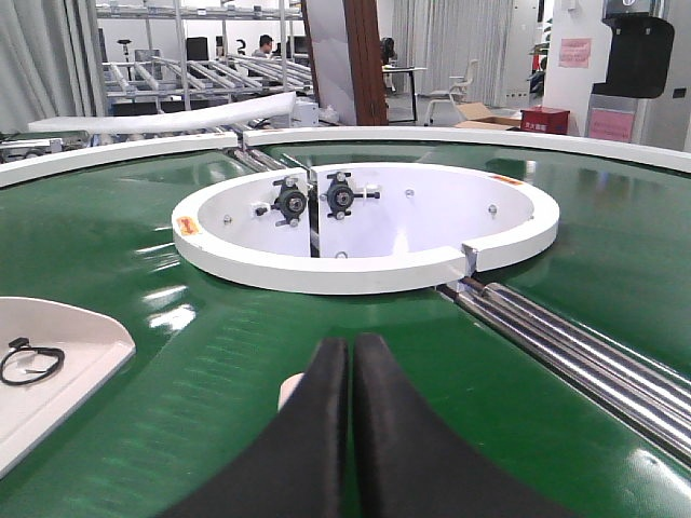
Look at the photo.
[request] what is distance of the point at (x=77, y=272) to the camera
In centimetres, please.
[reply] 73.7 centimetres
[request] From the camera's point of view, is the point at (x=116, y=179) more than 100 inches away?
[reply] No
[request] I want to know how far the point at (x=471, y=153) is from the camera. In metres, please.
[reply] 1.483 metres
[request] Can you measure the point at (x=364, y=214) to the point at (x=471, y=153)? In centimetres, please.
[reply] 46.7 centimetres
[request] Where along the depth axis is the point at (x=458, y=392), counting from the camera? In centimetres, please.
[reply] 48.2 centimetres
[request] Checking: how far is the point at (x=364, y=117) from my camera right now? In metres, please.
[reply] 2.091 metres
